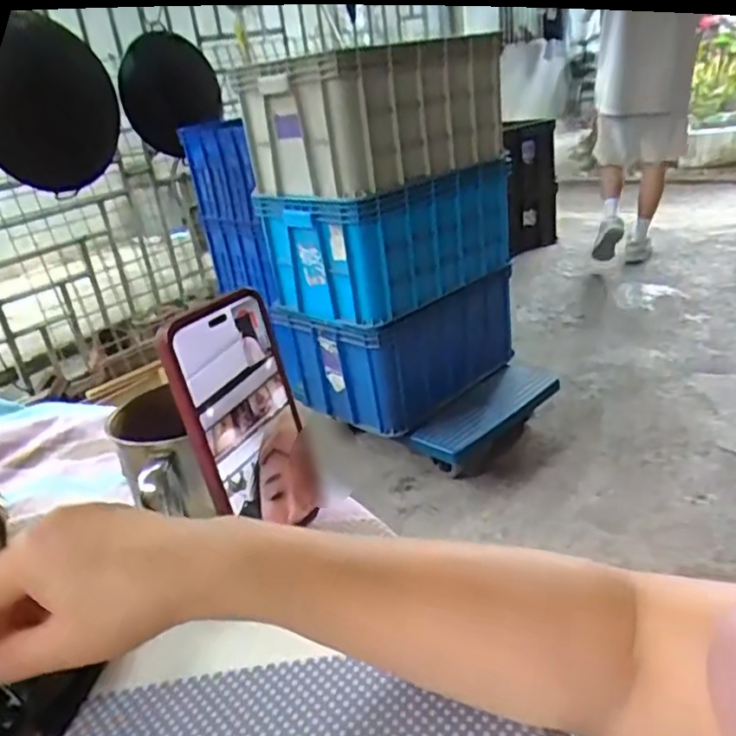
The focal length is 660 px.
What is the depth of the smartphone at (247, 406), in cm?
40.0
